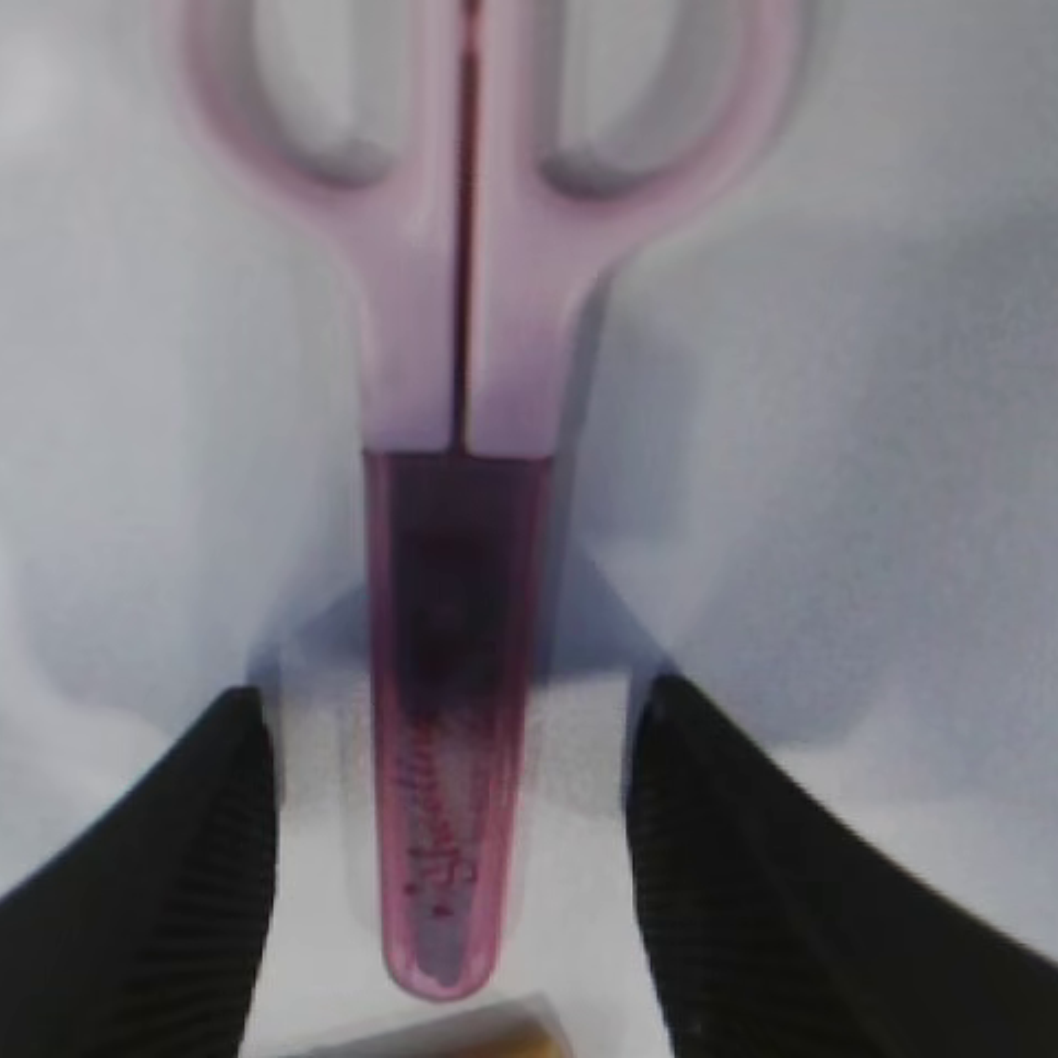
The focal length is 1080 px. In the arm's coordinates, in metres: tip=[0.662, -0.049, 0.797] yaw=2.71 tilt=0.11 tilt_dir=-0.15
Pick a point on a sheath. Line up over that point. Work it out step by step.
Sheath: at (455, 664)
Spot straight below the gripper: (447, 714)
Error right in the image: about 0.001 m
Error up in the image: about 0.010 m
Image right, in the arm's axes = (cos(yaw), sin(yaw)) = (cos(2.71), sin(2.71)) = (-0.908, 0.418)
Image up, in the arm's axes = (-sin(yaw), cos(yaw)) = (-0.418, -0.908)
Move = error right * image right + error up * image up = 0.001 * (-0.908, 0.418) + 0.010 * (-0.418, -0.908) = (-0.005, -0.009) m
Target = tip + move = (0.662, -0.049) + (-0.005, -0.009) = (0.657, -0.058) m
Length of the move = sqrt((-0.005)^2 + (-0.009)^2) = 0.010 m
Lined up already (within 0.02 m)? 0.010 < 0.02, so yes
